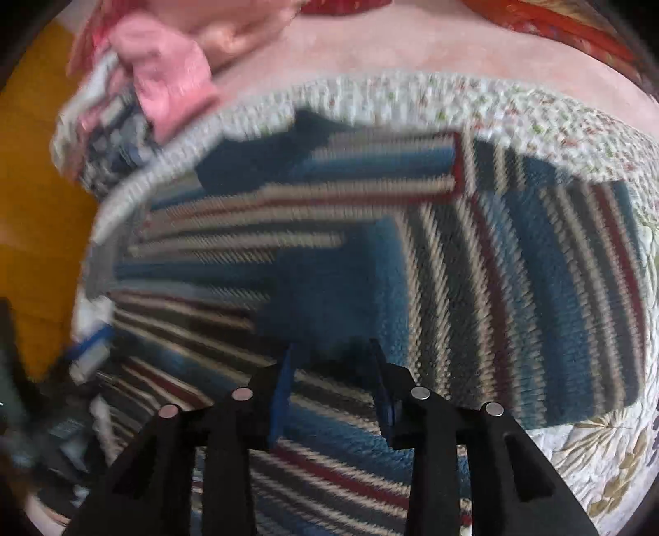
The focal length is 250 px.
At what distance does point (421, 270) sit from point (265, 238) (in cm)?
12.5

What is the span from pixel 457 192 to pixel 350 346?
0.418 feet

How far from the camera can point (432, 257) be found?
0.15 meters

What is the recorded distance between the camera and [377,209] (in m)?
0.17

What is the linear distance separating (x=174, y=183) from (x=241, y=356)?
0.875 feet

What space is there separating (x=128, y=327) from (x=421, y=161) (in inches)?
15.30

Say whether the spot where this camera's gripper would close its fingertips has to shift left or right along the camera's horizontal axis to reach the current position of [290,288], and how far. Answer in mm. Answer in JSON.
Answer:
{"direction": "left", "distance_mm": 30}

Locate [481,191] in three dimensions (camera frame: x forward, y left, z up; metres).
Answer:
(0.144, -0.105, 0.062)

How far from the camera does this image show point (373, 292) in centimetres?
15.9

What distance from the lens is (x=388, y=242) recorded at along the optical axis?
16.2cm

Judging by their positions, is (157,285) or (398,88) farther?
(157,285)

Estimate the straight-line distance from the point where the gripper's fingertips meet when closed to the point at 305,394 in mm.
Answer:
55

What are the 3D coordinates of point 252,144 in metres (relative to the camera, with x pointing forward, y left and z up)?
(0.244, 0.086, 0.153)

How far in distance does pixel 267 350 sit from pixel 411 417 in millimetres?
130

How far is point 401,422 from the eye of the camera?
0.07 metres

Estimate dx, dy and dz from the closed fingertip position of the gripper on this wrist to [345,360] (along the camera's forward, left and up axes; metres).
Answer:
(0.027, -0.009, -0.015)

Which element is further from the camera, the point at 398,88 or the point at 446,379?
the point at 398,88

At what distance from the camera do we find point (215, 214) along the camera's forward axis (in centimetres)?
23.5

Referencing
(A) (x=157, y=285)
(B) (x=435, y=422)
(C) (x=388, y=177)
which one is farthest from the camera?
(A) (x=157, y=285)

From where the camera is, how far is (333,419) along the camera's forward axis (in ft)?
0.49

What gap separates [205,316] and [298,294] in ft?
0.32

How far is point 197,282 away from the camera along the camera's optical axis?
223 mm

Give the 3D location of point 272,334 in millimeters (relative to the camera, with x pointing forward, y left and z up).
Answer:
(179, 42, -39)

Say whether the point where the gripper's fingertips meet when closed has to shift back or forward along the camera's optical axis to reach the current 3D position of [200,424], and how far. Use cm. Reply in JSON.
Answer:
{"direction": "back", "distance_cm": 6.7}

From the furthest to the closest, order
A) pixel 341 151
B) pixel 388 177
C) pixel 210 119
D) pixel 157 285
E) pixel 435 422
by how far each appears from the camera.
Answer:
pixel 210 119 → pixel 157 285 → pixel 341 151 → pixel 388 177 → pixel 435 422

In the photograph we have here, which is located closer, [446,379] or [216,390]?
[446,379]

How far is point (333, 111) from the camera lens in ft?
0.75
